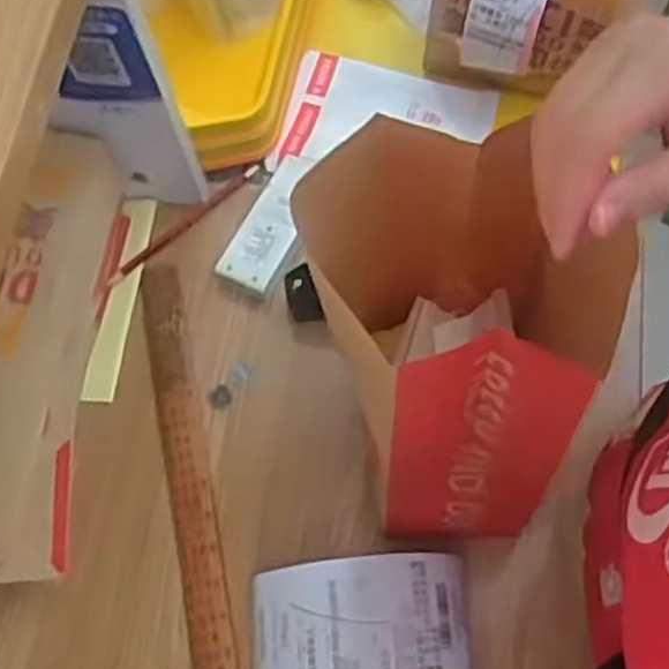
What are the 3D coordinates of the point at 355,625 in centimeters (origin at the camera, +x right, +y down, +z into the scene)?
(1.4, 18.6, 55.1)

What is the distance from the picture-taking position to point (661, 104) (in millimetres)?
277

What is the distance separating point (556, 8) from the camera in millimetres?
636

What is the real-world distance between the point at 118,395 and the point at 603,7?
460mm

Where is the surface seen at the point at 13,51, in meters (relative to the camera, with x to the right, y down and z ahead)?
(-0.154, -0.136, 0.444)

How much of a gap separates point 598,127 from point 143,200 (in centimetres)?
51.8

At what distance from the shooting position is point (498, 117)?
742 millimetres

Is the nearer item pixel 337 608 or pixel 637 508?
pixel 637 508

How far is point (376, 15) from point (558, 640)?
1.788 feet

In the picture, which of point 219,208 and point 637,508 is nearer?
point 637,508

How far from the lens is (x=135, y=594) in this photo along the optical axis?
2.017 feet

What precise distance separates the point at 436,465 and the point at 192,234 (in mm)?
337

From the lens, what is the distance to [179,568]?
61.7cm

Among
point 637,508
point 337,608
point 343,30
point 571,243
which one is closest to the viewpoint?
point 571,243

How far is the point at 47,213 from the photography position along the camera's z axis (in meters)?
0.630

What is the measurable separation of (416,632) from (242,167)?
1.314 feet

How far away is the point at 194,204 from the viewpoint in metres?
0.734

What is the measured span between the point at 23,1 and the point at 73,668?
417mm

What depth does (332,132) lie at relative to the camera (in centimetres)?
74.6

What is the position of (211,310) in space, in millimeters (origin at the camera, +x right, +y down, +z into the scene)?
(-95, -18, 698)

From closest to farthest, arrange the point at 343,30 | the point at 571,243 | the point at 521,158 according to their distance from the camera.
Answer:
the point at 571,243 → the point at 521,158 → the point at 343,30

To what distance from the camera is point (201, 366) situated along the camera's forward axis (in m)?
0.679
